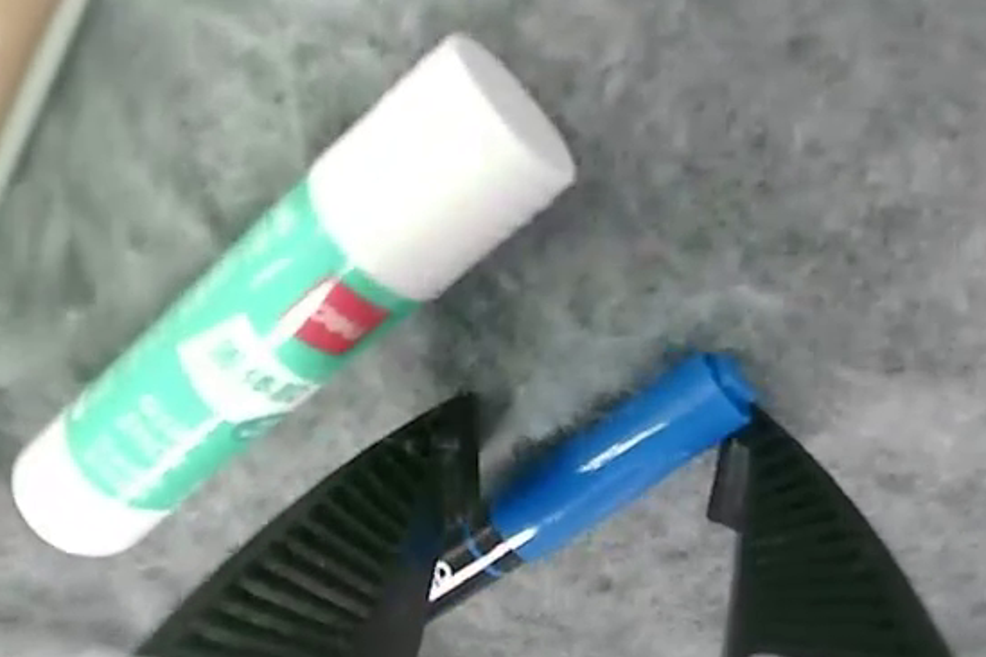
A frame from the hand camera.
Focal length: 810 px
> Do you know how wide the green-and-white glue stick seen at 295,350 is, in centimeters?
1.8 cm
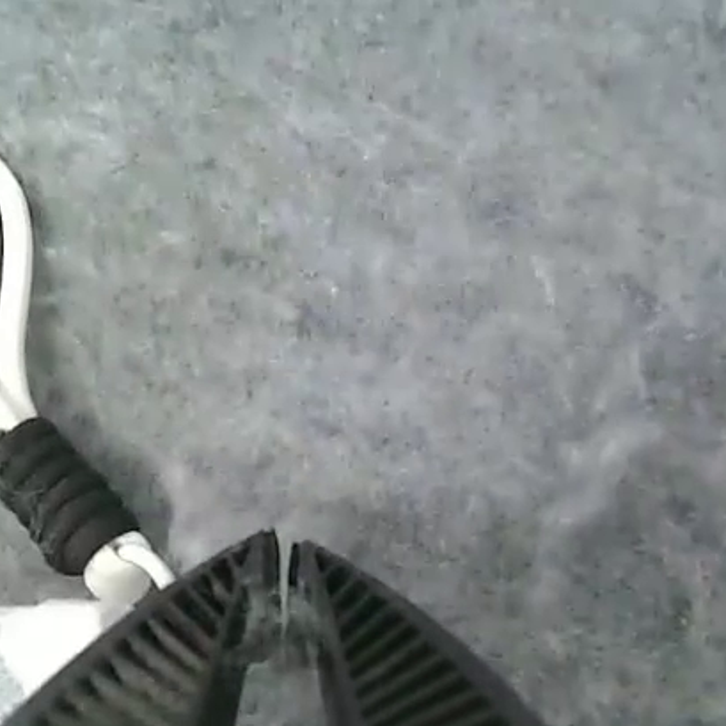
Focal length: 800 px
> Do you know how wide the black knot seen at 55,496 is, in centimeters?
1.6 cm
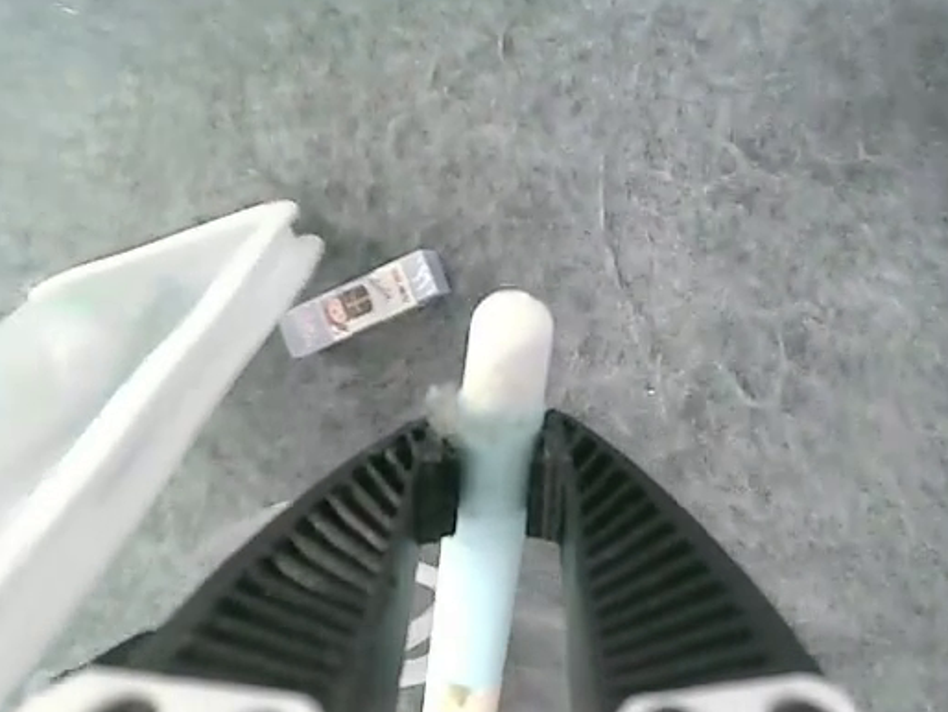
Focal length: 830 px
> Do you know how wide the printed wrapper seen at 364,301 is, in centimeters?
1.8 cm
